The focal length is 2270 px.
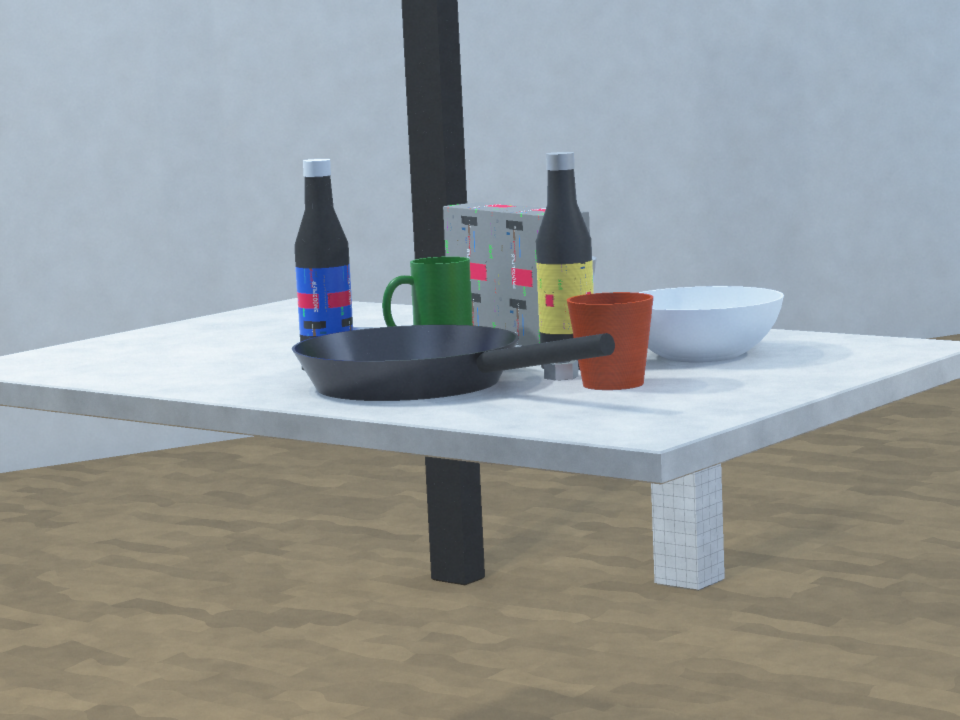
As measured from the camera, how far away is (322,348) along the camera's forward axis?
2451 millimetres

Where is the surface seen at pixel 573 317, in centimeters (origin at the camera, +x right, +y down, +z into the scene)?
(9.5, -4.3, 230.8)

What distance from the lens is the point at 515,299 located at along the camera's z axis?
8.574ft

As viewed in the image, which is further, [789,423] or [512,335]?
[512,335]

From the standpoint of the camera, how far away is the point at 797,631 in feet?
12.612

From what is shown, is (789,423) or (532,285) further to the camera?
(532,285)

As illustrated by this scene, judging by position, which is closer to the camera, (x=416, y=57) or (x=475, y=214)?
(x=475, y=214)

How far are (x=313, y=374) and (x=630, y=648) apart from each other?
1.581m

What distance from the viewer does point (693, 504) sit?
13.446 feet

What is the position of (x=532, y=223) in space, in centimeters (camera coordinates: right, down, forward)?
(5.9, -15.4, 256.6)

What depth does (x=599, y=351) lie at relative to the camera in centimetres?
218.3

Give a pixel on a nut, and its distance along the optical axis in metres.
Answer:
[561,370], 2.376 metres

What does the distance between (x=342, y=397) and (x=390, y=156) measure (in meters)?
3.582

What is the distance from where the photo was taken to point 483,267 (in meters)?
2.658

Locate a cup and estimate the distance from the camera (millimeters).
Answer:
(625,332), 2289 millimeters

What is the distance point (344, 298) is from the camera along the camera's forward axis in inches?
98.32

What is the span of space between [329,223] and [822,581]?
192.6 centimetres

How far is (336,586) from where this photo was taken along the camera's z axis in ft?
14.029

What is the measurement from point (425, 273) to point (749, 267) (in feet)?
13.100
